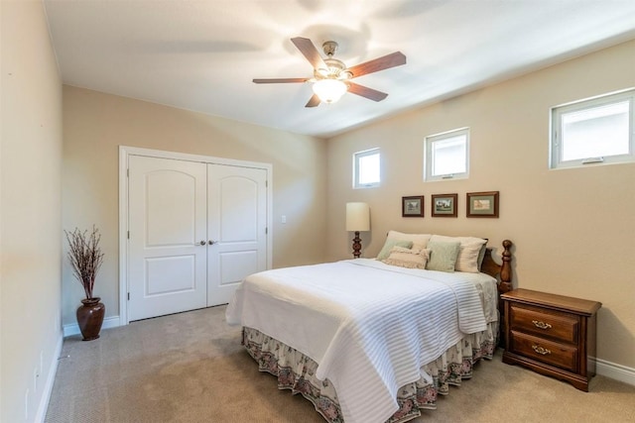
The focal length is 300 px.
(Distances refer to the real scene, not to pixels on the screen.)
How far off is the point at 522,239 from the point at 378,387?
214 cm

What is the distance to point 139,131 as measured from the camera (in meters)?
3.54

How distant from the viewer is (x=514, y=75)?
2.86 meters

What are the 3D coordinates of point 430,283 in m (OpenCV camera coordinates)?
(0.88, 0.56, 2.35)

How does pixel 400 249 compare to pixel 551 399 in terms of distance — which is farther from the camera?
pixel 400 249

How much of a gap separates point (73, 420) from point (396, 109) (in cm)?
406

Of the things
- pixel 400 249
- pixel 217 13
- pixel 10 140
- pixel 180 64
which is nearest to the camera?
pixel 10 140

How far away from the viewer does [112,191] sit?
3361mm

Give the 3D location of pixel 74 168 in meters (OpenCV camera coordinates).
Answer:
(-2.54, -0.45, 3.16)

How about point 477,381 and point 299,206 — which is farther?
point 299,206

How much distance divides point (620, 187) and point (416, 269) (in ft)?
5.47

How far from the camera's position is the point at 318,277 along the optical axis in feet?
8.36

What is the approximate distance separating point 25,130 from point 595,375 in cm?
409

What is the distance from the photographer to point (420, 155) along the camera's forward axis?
3.76m

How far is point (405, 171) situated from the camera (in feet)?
12.9

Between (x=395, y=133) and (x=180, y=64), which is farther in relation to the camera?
(x=395, y=133)

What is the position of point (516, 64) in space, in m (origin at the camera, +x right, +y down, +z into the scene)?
(1.76, -1.30, 2.66)

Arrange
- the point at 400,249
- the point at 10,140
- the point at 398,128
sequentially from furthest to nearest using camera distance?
the point at 398,128
the point at 400,249
the point at 10,140

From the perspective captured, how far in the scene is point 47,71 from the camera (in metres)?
2.19

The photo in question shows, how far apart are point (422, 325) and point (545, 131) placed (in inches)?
83.4

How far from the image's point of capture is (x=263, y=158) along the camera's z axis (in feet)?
14.8

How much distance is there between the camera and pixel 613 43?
2307 mm

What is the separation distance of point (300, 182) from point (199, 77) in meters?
2.32
